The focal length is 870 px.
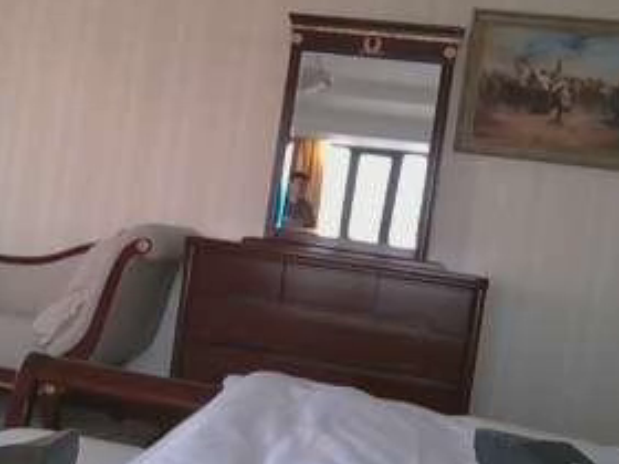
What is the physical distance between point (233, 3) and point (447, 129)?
3.606 ft

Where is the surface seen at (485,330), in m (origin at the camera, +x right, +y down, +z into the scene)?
(0.729, 0.414, 3.721)

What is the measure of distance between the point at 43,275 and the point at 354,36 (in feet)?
5.70

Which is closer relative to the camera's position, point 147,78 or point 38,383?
point 38,383

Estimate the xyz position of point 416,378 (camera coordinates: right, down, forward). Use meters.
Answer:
(0.394, 0.550, 3.288)

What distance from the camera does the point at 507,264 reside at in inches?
146.48

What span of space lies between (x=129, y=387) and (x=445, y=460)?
2.625 ft

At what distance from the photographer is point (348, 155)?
3782 mm

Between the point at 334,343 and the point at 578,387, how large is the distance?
1082mm

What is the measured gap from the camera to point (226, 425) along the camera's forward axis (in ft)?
4.57

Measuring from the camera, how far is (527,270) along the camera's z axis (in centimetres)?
371.0

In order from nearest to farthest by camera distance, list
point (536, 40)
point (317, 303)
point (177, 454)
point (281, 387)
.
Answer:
point (177, 454) → point (281, 387) → point (317, 303) → point (536, 40)

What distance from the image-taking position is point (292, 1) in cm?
386.1

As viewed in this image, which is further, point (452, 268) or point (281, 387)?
point (452, 268)

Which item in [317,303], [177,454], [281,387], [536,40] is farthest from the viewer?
[536,40]

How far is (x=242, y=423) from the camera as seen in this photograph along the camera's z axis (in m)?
1.43

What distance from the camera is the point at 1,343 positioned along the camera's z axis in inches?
127.24

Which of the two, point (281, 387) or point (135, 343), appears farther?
point (135, 343)

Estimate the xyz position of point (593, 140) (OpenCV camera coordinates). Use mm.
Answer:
(1157, -374, 3692)

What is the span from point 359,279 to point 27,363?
1.65 m

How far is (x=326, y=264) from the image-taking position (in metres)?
3.35

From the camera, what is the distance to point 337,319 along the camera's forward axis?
10.936ft

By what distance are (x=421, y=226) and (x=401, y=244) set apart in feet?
0.36
